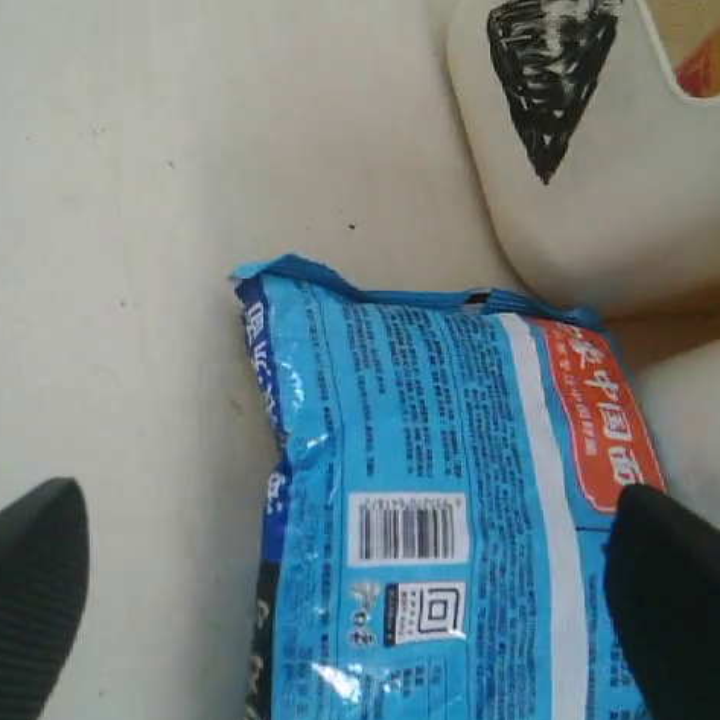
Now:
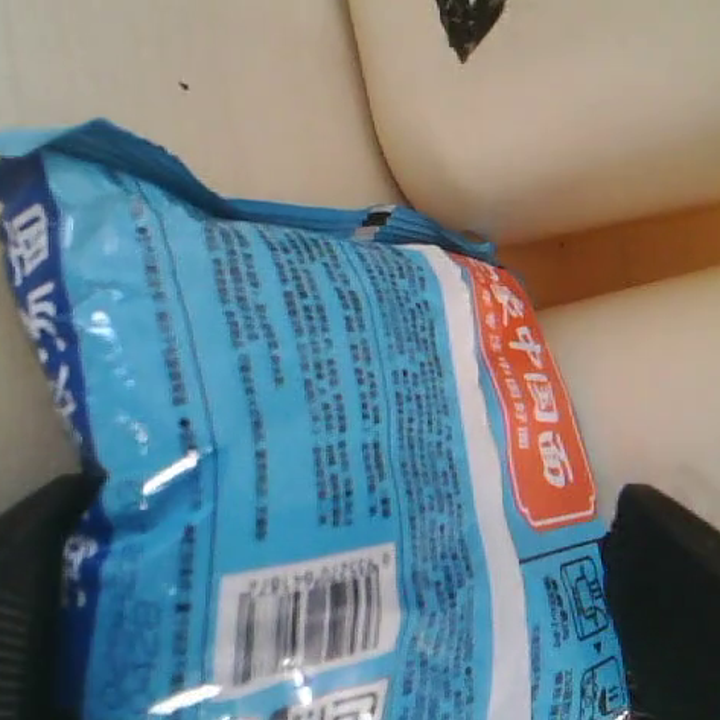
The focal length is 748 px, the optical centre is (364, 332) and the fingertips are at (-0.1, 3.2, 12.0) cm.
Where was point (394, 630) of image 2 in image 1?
[466, 549]
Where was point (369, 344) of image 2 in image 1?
[446, 372]
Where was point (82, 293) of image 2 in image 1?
[279, 344]
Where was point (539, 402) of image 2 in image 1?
[610, 424]
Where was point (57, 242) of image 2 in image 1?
[267, 320]
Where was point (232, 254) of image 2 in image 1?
[358, 322]
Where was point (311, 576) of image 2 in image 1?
[403, 502]
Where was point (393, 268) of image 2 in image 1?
[469, 327]
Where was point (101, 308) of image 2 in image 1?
[287, 352]
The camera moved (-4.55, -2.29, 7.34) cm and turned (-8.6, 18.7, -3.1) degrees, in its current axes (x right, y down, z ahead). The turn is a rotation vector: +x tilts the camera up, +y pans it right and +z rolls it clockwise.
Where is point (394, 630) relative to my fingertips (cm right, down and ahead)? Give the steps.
Match in image 1: (466, 549)
Lens distortion: small
Corrected for the turn = (466, 549) rotated by (8.6, -18.7, 3.1) degrees = (211, 431)
Shift in y = 431 - 630 = -199 px
Pixels from centre = 431 - 332 = 99 px
Depth = (focal length * move down - pixels from centre * move ahead) / shift = (748 * (-2.29) - 99 * 7.34) / (-199) = (-1712.92 - 726.66) / (-199) = -2439.58 / (-199) = 12.3 cm
Right of the camera = (x - centre x) * depth / focal length = (394 - 364) * 12.3 / 748 = 0.5 cm
Down from the camera = (y - centre y) * depth / focal length = (630 - 332) * 12.3 / 748 = 4.9 cm
From the fingertips = (right, down, depth) - fingertips = (0.5, 4.9, 12.3) - (-0.1, 3.2, 12.0) = (0.6, 1.7, 0.3) cm
Between the fingers? maybe
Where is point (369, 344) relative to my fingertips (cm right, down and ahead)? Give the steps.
Match in image 1: (446, 372)
Lens distortion: small
Corrected for the turn = (446, 372) rotated by (8.6, -18.7, 3.1) degrees = (199, 256)
Shift in x = 199 - 369 = -170 px
Pixels from centre = 199 - 364 = -165 px
Depth = (focal length * move right - pixels from centre * move ahead) / shift = (748 * (-4.55) - (-165) * 7.34) / (-170) = (-3403.4 - (-1211.1)) / (-170) = -2192.3 / (-170) = 12.9 cm
Right of the camera = (x - centre x) * depth / focal length = (369 - 364) * 12.9 / 748 = 0.1 cm
Down from the camera = (y - centre y) * depth / focal length = (344 - 332) * 12.9 / 748 = 0.2 cm
From the fingertips = (right, down, depth) - fingertips = (0.1, 0.2, 12.9) - (-0.1, 3.2, 12.0) = (0.2, -3.0, 0.9) cm
Between the fingers? no
